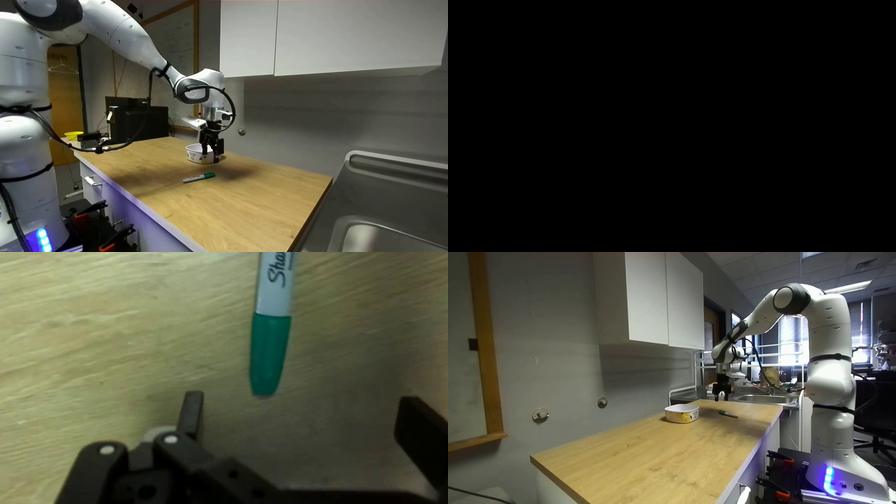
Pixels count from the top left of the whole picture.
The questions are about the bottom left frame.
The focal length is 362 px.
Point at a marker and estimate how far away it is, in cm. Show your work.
Position in the image: (275, 293)
Edge pixels: (256, 293), (291, 296)
Apparent size = √((291 − 256)² + (296 − 293)²) = 35 px
Real size ≈ 2.0 cm
Distance from the camera = focal length × real size ÷ apparent size = 362 × 2.0 ÷ 35 = 20.7 cm
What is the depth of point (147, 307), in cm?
21.5
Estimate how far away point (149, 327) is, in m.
0.219
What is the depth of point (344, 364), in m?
0.242
